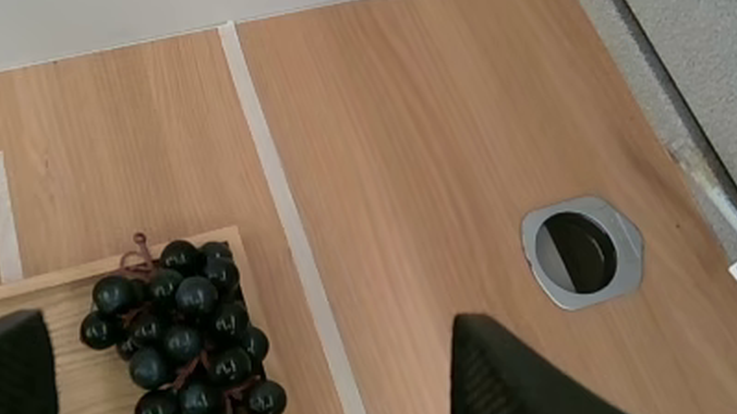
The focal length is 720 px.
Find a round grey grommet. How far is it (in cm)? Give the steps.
Pixel: (584, 250)
Edges: (568, 201), (601, 299)
Size in pixels = √((601 − 568)² + (299 − 201)²) = 103 px
True size ≈ 6.7 cm
Distance from the camera = focal length × true size ÷ size in pixels = 720 × 6.7 ÷ 103 = 46.8 cm
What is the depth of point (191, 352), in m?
0.357
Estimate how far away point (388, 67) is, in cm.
51.5
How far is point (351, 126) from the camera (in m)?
0.490
